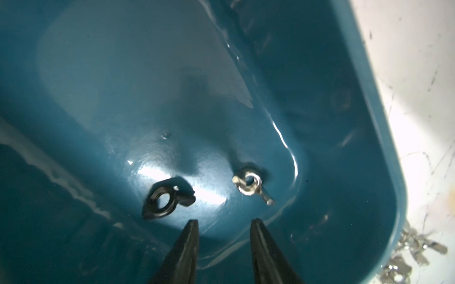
Operator: If the aim is to nudge the black wing nut at pixel (165, 201) so it ends up nearer the silver wing nut at pixel (250, 184), should the gripper contact the black wing nut at pixel (165, 201) on its left or right side from the camera's perspective?
Robot: Left.
Operator: If the silver wing nut at pixel (250, 184) got shoved away from the black wing nut at pixel (165, 201), would it move to the right from the camera's view?
Robot: Yes.
